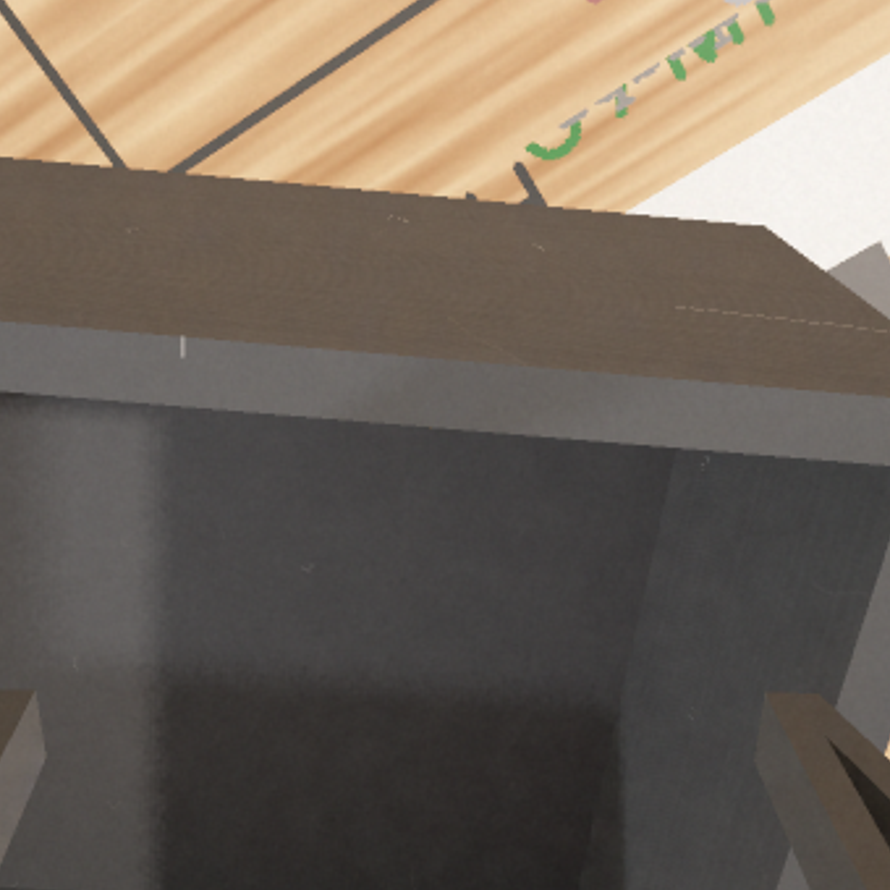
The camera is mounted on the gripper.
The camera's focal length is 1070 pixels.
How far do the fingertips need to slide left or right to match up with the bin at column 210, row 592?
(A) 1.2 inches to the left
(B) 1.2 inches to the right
A
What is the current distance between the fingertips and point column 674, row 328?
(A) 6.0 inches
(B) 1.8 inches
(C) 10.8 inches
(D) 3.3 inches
B
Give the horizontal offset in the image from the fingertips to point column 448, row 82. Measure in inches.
0.3 inches to the right.
